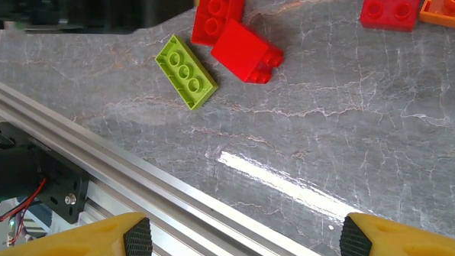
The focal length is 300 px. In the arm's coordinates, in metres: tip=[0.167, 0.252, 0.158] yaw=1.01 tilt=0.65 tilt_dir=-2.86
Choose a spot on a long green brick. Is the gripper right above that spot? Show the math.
Long green brick: pixel (191, 79)
Going straight down, the gripper lands at: (341, 154)
Error right in the picture: about -0.126 m
Error up in the picture: about 0.058 m
Picture right, in the arm's axes = (cos(yaw), sin(yaw)) = (cos(1.01), sin(1.01)) = (0.532, 0.847)
Picture up, in the arm's axes = (-sin(yaw), cos(yaw)) = (-0.847, 0.532)
Move = error right * picture right + error up * picture up = -0.126 * (0.532, 0.847) + 0.058 * (-0.847, 0.532) = (-0.116, -0.076) m
New position = tip + move = (0.167, 0.252) + (-0.116, -0.076) = (0.051, 0.176) m
Length of the move = sqrt((-0.116)^2 + (-0.076)^2) = 0.139 m
Lined up (within 0.02 m)? 0.139 >= 0.02, so no
